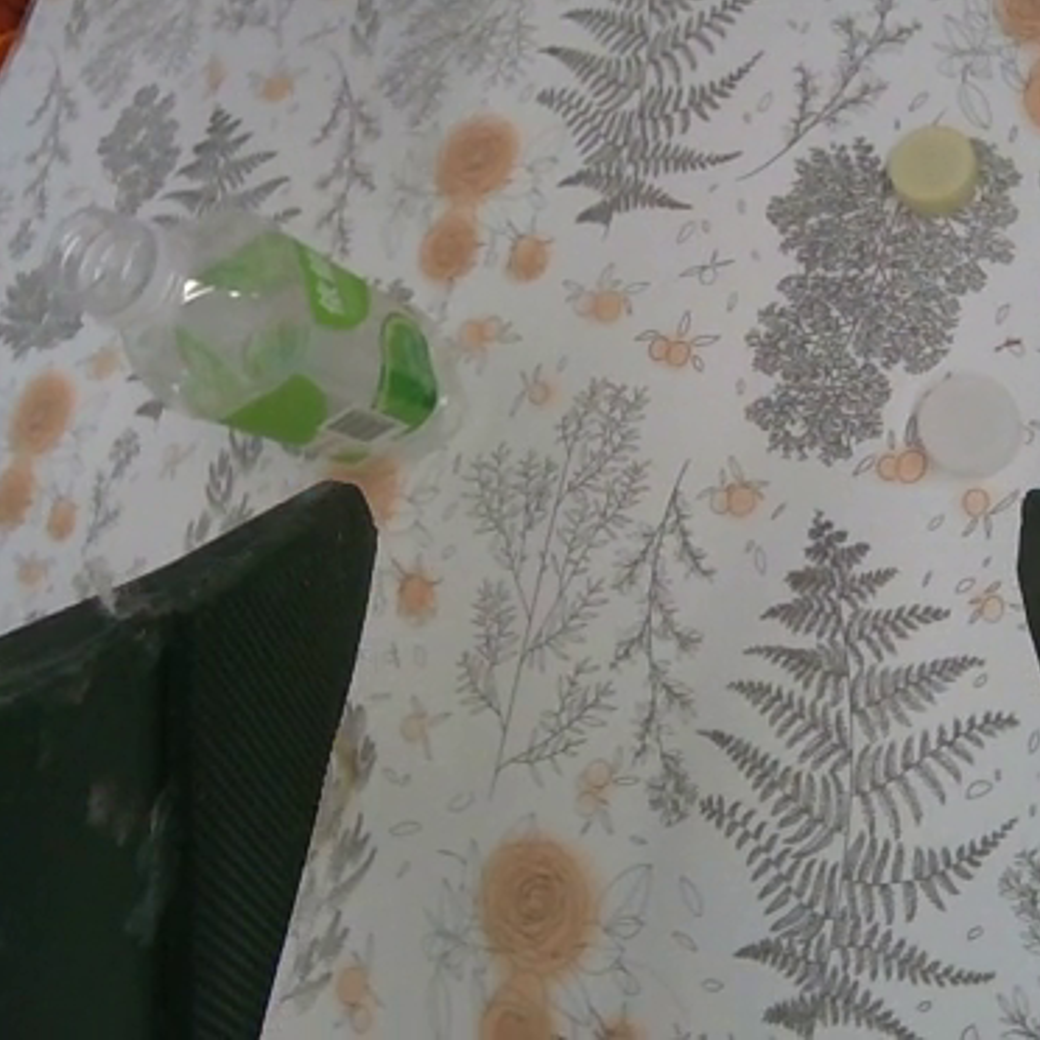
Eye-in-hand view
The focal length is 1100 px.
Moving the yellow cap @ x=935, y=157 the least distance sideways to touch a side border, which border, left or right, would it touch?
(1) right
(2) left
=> (1)
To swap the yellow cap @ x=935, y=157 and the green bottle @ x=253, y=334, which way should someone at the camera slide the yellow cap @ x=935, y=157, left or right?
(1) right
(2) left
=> (2)
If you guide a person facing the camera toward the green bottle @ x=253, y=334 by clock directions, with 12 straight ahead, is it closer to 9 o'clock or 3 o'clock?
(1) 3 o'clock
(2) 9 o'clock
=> (1)
